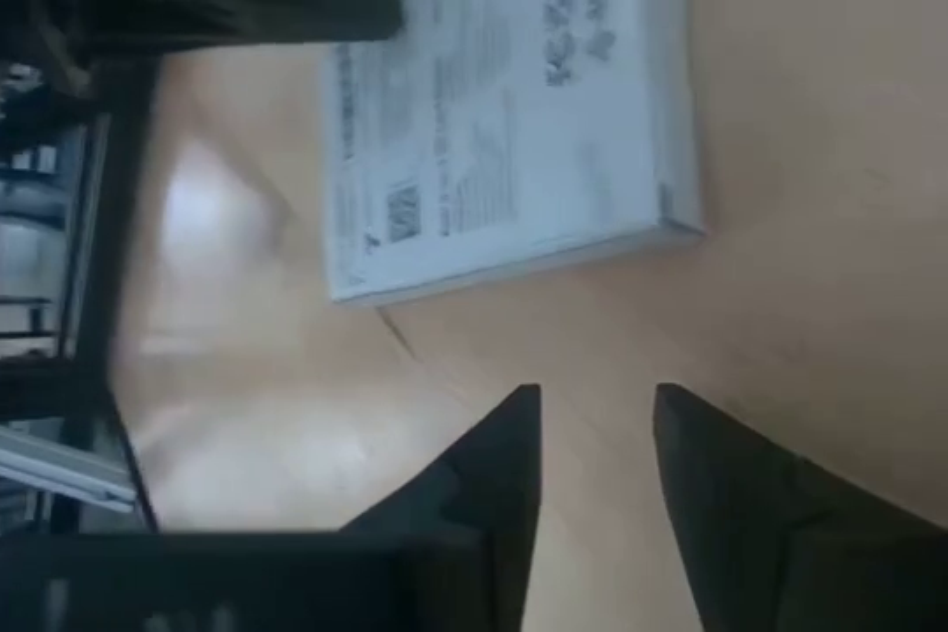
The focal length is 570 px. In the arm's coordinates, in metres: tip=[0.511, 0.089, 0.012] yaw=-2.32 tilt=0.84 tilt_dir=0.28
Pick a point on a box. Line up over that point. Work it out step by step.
Box: pixel (502, 132)
Where the gripper would land: (651, 408)
Gap right in the image ≈ -0.035 m
Gap up in the image ≈ 0.064 m
Image right, in the arm's axes = (cos(yaw), sin(yaw)) = (cos(-2.32), sin(-2.32)) = (-0.681, -0.732)
Image up, in the arm's axes = (-sin(yaw), cos(yaw)) = (0.732, -0.681)
Move = gap right · image right + gap up · image up = -0.035 · (-0.681, -0.732) + 0.064 · (0.732, -0.681) = (0.071, -0.018) m
Target = tip + move = (0.511, 0.089) + (0.071, -0.018) = (0.582, 0.071) m
Distance to move = √(0.071² + (-0.018)²) = 0.073 m
Lined up already (within 0.02 m)? 0.073 ≥ 0.02, so no
